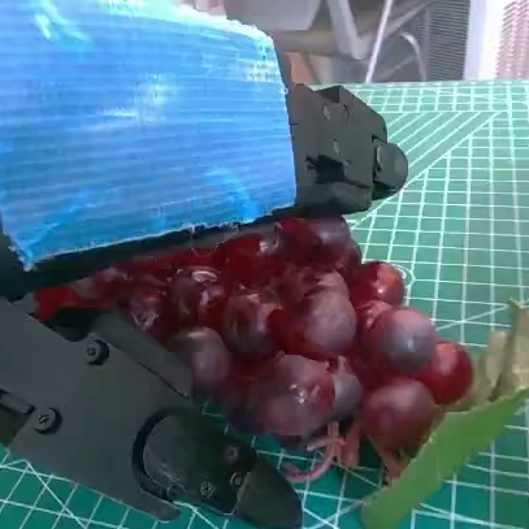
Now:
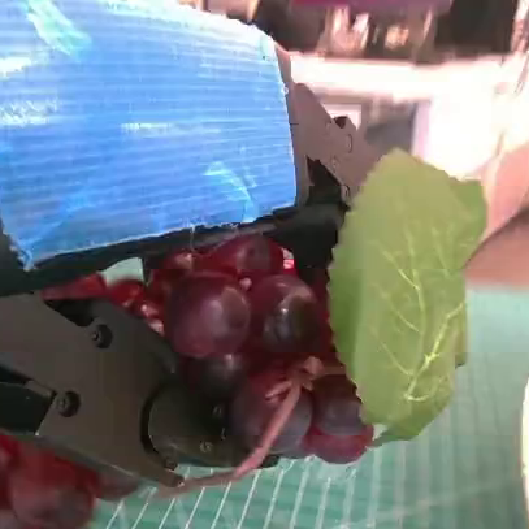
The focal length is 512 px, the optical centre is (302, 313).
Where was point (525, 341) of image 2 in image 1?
out of view
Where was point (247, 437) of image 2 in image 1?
moved
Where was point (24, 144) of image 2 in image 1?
on the gripper
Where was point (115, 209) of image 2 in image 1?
on the gripper
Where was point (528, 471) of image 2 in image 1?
out of view
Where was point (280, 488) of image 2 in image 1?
hidden
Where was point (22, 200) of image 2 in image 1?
on the gripper
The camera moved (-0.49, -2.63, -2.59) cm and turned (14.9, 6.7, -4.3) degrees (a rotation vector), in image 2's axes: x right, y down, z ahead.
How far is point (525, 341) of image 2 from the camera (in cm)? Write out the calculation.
Match in image 1: out of view, so can't triangulate
Depth ≈ 30.5 cm
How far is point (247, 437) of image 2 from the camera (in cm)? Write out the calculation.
Match in image 1: it moved, so can't triangulate
Depth ≈ 10.1 cm
